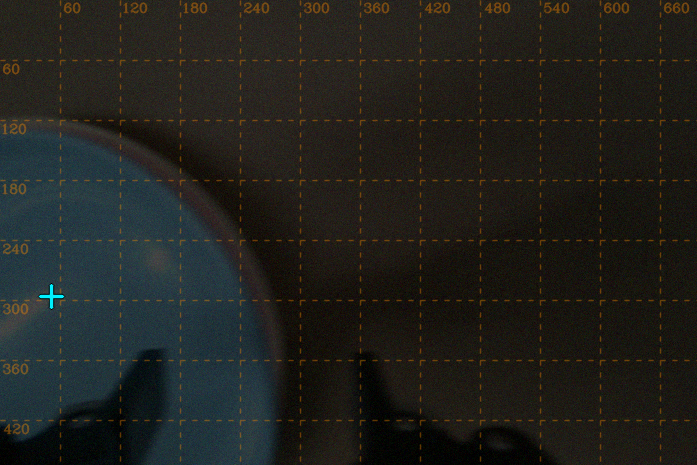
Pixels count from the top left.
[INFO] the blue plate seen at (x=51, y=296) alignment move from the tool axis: left: 9.8 centimeters and up: 0.8 centimeters
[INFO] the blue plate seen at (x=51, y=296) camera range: 22.0 centimeters
